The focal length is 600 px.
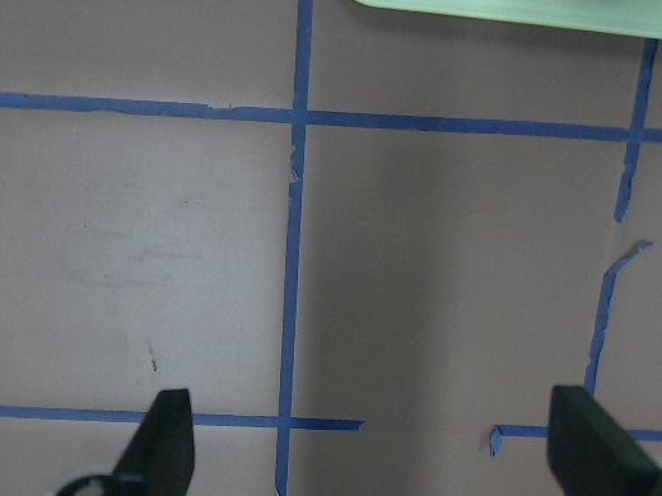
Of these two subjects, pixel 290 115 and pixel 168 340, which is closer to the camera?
pixel 290 115

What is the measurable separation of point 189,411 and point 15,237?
0.350m

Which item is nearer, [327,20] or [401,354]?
[327,20]

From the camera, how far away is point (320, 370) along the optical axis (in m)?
0.462

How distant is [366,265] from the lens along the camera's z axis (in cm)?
44.3

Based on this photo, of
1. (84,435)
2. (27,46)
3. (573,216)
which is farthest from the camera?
(84,435)

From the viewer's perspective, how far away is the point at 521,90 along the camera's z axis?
1.367 ft

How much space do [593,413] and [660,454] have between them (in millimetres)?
442

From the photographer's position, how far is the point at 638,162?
0.431 meters

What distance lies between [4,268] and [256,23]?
25.4cm

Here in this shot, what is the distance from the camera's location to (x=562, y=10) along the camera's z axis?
1.321 ft

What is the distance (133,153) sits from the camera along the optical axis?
0.418m

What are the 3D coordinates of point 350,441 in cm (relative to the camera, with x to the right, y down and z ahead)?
(1.6, 15.6, 47.7)

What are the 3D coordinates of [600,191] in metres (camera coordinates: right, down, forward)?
(0.196, -0.041, 0.435)

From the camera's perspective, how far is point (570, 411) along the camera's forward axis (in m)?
0.131

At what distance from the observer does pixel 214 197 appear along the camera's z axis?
42.7 cm

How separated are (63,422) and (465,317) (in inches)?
12.80

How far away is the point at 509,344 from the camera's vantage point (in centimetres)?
46.1

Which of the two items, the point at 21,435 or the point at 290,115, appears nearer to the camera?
the point at 290,115

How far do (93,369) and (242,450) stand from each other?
0.437 feet

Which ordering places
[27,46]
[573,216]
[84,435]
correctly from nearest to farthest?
[27,46] → [573,216] → [84,435]

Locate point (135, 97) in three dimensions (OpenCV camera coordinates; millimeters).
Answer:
(-134, -104, 410)

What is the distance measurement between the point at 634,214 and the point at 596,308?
76 millimetres
